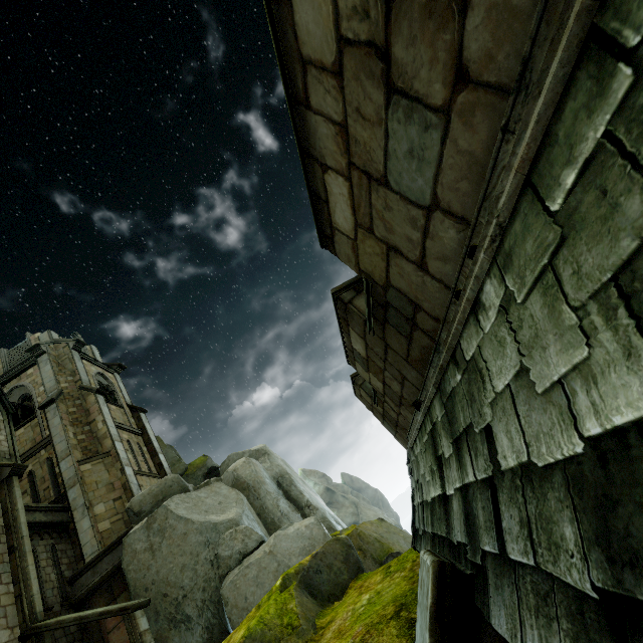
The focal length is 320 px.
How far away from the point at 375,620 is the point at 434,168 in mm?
6168

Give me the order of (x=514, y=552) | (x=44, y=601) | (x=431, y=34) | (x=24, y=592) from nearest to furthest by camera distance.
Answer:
(x=431, y=34) < (x=514, y=552) < (x=24, y=592) < (x=44, y=601)

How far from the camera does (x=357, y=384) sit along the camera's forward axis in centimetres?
776

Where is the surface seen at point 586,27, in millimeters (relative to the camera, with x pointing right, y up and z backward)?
(706, 784, -858)

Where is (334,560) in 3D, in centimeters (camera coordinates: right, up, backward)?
(31, -598, -806)

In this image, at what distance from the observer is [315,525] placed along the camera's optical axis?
1268cm

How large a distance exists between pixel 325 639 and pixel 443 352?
19.5 ft

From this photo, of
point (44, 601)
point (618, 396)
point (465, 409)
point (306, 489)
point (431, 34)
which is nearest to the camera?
point (618, 396)

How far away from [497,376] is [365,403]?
275 inches

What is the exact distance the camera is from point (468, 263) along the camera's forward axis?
2055 mm

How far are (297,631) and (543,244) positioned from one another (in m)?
7.76

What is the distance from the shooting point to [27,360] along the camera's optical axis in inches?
858

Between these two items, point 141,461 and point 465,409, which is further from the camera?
point 141,461

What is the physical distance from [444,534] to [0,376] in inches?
1141

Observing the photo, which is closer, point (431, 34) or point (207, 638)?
point (431, 34)

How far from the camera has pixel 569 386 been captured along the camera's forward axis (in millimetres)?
1127

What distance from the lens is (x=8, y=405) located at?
16078 millimetres

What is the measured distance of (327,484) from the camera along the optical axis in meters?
68.7

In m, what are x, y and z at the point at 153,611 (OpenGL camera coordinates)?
(-6.24, -10.74, -11.91)

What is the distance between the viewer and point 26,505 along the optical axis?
45.0 ft

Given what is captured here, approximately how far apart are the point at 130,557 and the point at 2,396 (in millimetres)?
10527

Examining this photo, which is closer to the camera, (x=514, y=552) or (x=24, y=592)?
(x=514, y=552)

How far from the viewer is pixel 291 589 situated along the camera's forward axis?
7.02 meters
